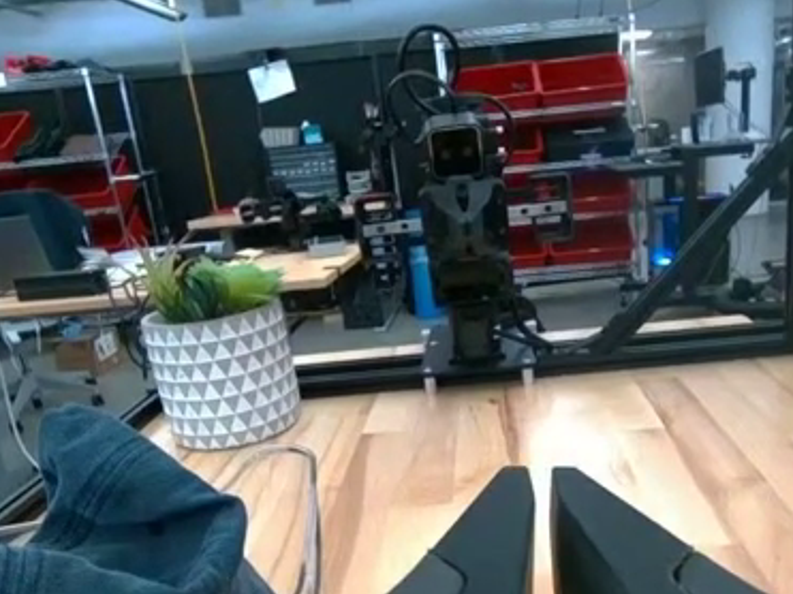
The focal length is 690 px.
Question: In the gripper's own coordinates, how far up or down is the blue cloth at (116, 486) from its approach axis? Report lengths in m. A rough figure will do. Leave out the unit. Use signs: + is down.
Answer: 0.09

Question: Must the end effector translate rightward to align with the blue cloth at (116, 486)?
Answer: No

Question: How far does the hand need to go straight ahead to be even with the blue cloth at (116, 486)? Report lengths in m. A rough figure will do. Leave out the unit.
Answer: 0.17

